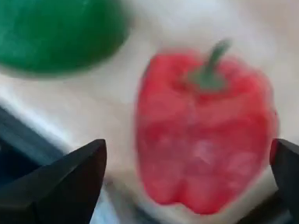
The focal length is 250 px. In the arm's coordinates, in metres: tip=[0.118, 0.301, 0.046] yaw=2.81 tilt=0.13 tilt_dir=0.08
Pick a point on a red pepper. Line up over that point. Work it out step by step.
Red pepper: pixel (203, 138)
Spot straight below the gripper: (190, 150)
Gap right in the picture ≈ 0.005 m
Gap up in the picture ≈ 0.006 m
Picture right, in the arm's axes = (cos(yaw), sin(yaw)) = (cos(2.81), sin(2.81)) = (-0.946, 0.326)
Picture up, in the arm's axes = (-sin(yaw), cos(yaw)) = (-0.326, -0.946)
Move = gap right × picture right + gap up × picture up = 0.005 × (-0.946, 0.326) + 0.006 × (-0.326, -0.946) = (-0.007, -0.004) m
New position = tip + move = (0.118, 0.301) + (-0.007, -0.004) = (0.111, 0.297) m
Distance to move = √((-0.007)² + (-0.004)²) = 0.008 m
Lined up before moving (within 0.02 m)? 0.008 < 0.02, so yes
